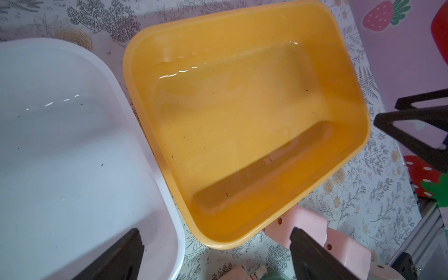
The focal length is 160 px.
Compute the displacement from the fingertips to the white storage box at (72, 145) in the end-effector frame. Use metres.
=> It's 0.177 metres to the left, 0.002 metres up and 0.107 metres forward.
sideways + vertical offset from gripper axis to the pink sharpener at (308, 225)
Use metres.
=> To center the pink sharpener at (308, 225) on the tool axis, the gripper moves 0.118 metres to the right and 0.092 metres down.
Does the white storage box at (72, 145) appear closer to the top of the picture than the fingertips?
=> Yes.
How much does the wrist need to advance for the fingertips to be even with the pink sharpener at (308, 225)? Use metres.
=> Looks like 0.075 metres.
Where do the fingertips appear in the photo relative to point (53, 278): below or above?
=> The fingertips appear above point (53, 278) in the photo.
